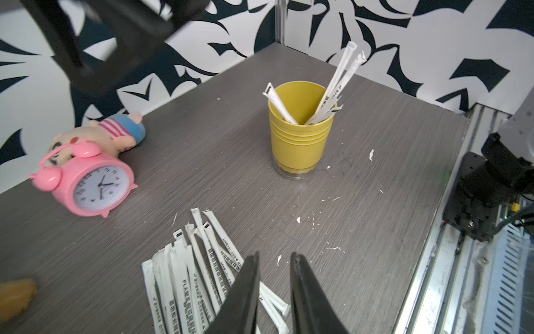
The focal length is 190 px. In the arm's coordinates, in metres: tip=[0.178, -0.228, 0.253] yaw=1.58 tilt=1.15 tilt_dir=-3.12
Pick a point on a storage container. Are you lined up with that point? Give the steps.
Storage container: at (300, 135)
Spot straight below the gripper: (276, 303)
Error right in the image ≈ 0.044 m
Error up in the image ≈ 0.202 m
Image right, in the arm's axes = (cos(yaw), sin(yaw)) = (cos(1.58), sin(1.58)) = (-0.009, 1.000)
Image up, in the arm's axes = (-sin(yaw), cos(yaw)) = (-1.000, -0.009)
Move = error right · image right + error up · image up = 0.044 · (-0.009, 1.000) + 0.202 · (-1.000, -0.009) = (-0.202, 0.042) m
Goal = tip + move = (0.178, -0.228) + (-0.202, 0.042) = (-0.024, -0.186) m
Distance to move = √((-0.202)² + 0.042²) = 0.206 m
Lined up (within 0.02 m)? 0.206 ≥ 0.02, so no
